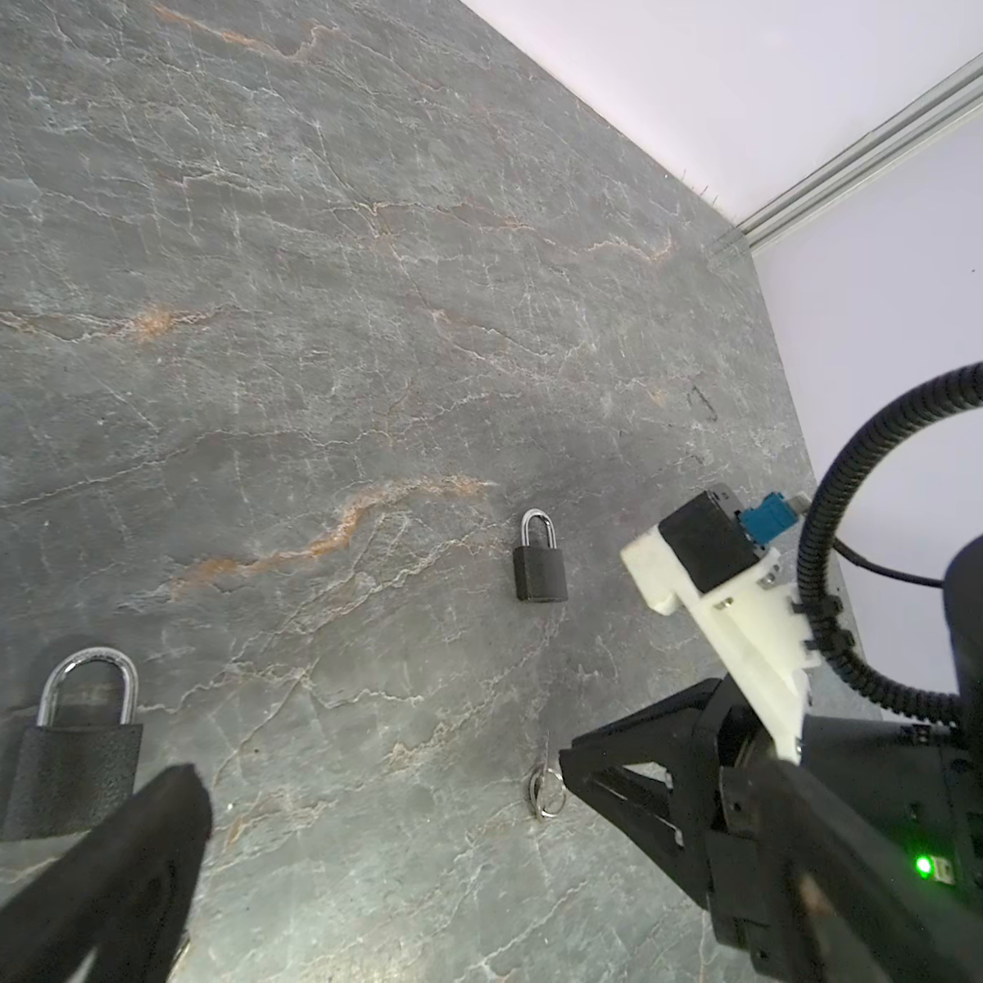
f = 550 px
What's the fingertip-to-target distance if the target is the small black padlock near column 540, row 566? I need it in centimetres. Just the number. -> 22.5
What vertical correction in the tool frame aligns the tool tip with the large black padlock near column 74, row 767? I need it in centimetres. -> down 5.9
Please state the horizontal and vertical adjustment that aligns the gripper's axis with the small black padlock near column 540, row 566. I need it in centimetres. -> right 4.5 and down 9.3
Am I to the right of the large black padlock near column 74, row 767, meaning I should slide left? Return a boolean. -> True
